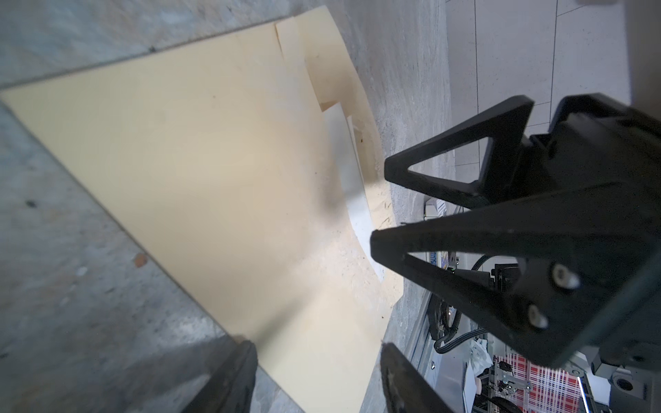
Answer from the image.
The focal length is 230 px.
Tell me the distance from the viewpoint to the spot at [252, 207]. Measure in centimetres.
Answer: 9.8
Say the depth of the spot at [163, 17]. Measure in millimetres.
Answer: 74
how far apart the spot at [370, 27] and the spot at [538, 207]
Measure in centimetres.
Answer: 19.2
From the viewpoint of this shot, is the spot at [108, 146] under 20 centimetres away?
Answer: yep
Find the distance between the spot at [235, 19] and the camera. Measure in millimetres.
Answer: 94
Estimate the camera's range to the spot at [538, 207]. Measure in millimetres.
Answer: 72
